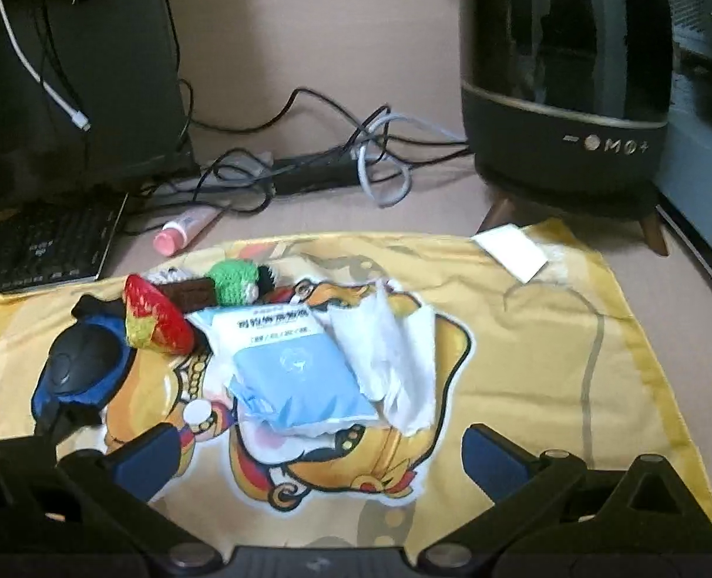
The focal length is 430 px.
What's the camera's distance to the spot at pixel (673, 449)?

0.221 m from the camera.

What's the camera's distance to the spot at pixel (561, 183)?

0.332 m from the camera.

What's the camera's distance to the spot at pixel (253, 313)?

0.278 m from the camera.

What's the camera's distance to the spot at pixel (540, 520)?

0.062 m from the camera.

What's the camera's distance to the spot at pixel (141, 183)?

0.562 m from the camera.

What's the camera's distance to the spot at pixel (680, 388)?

0.259 m from the camera.

